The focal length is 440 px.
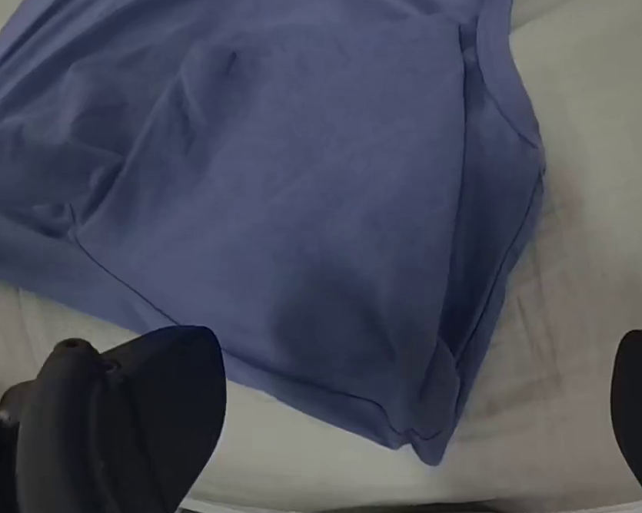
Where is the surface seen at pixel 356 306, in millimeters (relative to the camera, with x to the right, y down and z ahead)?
(15, 22, 190)

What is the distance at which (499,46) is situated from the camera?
0.190 meters

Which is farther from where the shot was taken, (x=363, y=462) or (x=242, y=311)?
(x=242, y=311)

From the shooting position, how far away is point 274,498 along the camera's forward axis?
17.9 centimetres

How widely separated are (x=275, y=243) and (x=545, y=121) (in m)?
0.135

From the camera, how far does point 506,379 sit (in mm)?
148

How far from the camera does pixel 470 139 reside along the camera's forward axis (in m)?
0.178

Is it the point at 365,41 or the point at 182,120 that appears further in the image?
the point at 182,120

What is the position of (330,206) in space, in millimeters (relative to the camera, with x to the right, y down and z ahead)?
(4, -22, 190)

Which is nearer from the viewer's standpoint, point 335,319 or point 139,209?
point 335,319

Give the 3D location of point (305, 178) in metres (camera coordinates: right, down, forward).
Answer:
(-0.007, -0.035, 0.200)

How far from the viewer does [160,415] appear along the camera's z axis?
10.2 cm

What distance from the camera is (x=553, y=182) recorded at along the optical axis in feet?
0.536

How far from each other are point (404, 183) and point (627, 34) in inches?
6.00

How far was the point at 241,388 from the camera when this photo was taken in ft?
0.643

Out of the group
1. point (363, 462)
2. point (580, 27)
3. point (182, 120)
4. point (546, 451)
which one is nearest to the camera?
point (546, 451)

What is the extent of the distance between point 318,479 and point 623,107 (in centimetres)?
21.3

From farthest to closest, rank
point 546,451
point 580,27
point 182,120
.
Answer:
point 182,120 > point 580,27 > point 546,451

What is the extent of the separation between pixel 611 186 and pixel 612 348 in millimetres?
68

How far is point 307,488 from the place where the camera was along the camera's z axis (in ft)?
0.560

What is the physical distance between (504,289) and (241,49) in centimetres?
20.9

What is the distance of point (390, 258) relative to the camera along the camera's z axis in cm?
17.1

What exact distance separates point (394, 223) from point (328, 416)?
81mm
